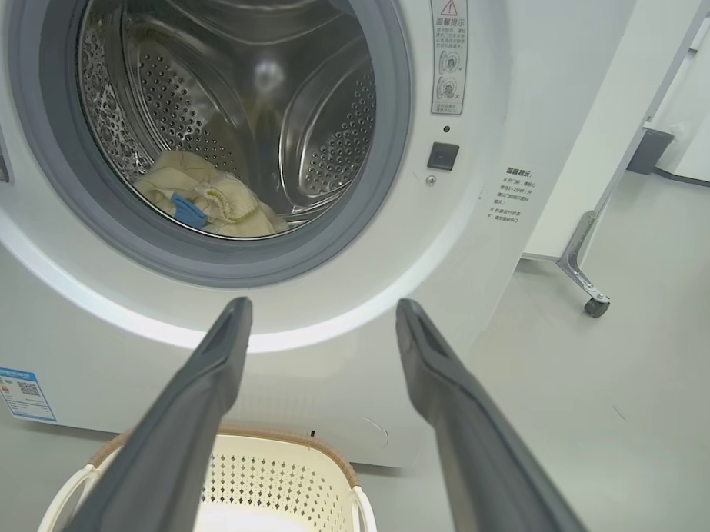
(1) Compute the depth of the point at 630,49 in camera coordinates. Round it. Don't use digits.
Solution: thirty-three inches
(2) Estimate the distance from the camera to the point at 385,42. Round it. Don't use digits.
Solution: eleven inches
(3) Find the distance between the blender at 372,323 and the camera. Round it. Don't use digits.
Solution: not visible
(4) quick q: the steel drum at 331,133 under 33 inches from the cam? Reply YES or NO.
Solution: YES
